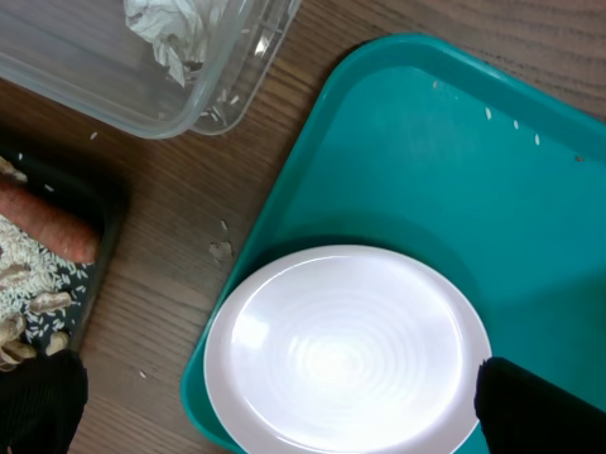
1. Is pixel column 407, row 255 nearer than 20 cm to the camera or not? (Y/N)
N
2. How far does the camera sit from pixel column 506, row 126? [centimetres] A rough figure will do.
The depth is 25 cm.
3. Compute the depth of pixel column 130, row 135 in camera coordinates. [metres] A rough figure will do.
Its depth is about 0.26 m.
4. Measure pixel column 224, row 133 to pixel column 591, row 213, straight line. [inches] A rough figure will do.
That's roughly 9 in.
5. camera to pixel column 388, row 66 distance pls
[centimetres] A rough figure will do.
Depth: 24 cm.
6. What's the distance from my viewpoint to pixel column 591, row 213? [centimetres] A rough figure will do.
Somewhere near 26 cm.
